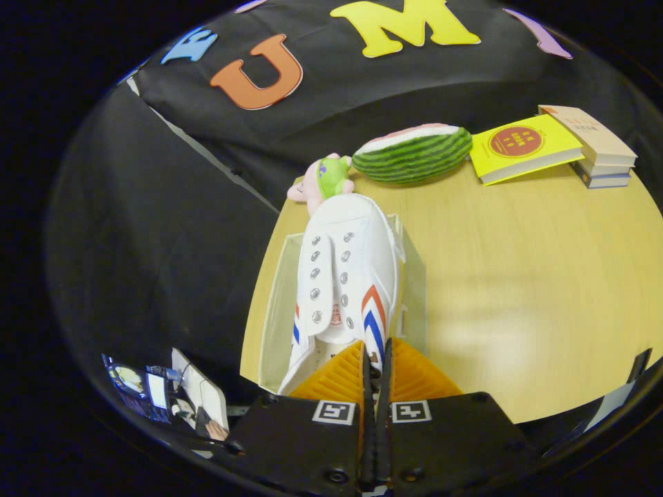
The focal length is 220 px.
Prompt: How much larger is the depth of pixel (x=445, y=242) than that of the pale wooden worktop @ (x=549, y=276)?
Response: 154 mm.

Prompt: Can you tell if pixel (x=384, y=166) is more than 1000 mm away from the camera? (yes/no)
Response: No.

